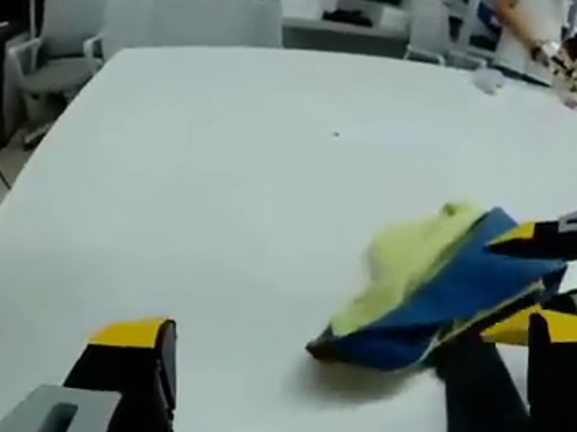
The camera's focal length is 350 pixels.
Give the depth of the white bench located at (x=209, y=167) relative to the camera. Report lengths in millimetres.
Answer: 428
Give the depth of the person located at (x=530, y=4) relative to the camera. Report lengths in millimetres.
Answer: 1027
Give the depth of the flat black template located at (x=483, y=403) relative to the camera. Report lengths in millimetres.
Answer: 203
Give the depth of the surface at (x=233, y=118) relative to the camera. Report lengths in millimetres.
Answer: 549
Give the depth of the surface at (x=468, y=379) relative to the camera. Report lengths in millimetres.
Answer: 222
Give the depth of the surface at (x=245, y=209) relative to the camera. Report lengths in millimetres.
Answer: 373
